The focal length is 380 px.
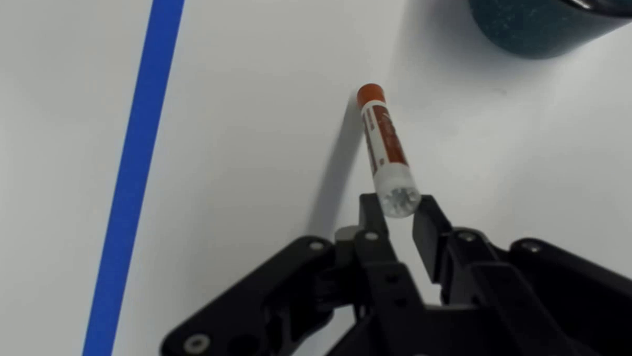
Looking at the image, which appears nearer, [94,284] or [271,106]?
[271,106]

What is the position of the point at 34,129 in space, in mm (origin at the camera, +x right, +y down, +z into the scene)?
(-211, -36, 293)

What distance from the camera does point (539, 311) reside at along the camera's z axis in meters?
0.085

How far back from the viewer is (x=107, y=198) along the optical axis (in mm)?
288

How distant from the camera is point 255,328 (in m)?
0.089

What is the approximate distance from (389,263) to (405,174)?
67 mm

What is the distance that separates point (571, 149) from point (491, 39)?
90 mm

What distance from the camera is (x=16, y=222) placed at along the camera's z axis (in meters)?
0.298

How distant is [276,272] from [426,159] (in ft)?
0.597

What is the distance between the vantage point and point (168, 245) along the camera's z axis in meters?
0.285

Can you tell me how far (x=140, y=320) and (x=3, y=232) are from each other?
125mm

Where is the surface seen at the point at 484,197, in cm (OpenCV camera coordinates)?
(11.5, 1.3, 25.9)

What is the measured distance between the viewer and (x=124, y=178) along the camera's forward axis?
286mm

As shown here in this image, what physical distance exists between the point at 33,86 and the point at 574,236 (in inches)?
15.79

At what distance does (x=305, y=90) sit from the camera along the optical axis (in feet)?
0.882

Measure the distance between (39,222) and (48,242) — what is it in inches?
0.63

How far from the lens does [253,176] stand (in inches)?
10.85

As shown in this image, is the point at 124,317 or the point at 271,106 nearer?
the point at 271,106

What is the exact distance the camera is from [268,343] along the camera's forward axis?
0.089 metres

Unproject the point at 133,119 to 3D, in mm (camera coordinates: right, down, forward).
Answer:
(-133, -43, 283)
